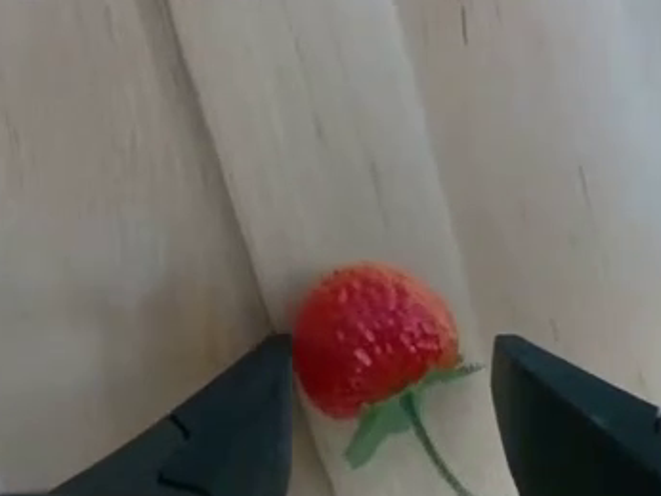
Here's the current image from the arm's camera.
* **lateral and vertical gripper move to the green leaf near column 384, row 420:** 0.4 cm left / 1.3 cm down
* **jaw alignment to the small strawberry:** 0.6 cm left / 0.6 cm up
